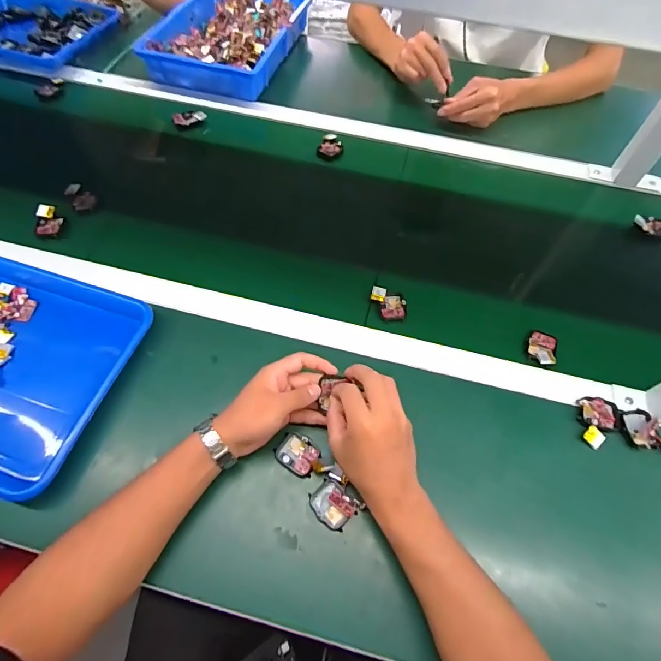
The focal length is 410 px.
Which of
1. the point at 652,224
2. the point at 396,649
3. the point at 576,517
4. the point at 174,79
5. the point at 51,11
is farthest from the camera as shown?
the point at 51,11

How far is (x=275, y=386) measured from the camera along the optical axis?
438 mm

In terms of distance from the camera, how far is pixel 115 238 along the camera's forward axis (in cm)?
65.0

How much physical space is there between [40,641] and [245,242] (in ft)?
2.094

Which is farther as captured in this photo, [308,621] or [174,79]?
[174,79]

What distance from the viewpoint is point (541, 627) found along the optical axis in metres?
0.410

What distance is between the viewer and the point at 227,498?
434 millimetres

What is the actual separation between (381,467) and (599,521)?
0.261 m

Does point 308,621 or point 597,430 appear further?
point 597,430

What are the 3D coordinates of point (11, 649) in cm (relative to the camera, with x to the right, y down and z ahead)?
(-24.5, 24.5, 32.3)

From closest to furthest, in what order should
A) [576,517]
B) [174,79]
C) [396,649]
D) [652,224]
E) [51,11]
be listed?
1. [396,649]
2. [576,517]
3. [652,224]
4. [174,79]
5. [51,11]

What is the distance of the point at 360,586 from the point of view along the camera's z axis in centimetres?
40.8

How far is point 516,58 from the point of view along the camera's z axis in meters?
0.923

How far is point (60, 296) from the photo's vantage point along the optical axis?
1.831 feet

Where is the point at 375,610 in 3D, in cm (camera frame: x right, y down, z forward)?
(4.3, 26.7, 39.8)

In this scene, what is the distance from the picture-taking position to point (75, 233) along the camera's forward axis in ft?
2.032

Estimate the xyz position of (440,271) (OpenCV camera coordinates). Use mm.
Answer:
(242, -132, 908)

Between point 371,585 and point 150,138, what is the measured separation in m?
1.043

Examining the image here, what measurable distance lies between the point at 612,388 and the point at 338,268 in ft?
1.790

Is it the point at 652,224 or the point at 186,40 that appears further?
the point at 186,40

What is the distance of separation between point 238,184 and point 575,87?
66.8 cm

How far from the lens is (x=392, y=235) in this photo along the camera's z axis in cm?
88.6

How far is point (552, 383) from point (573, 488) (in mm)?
122
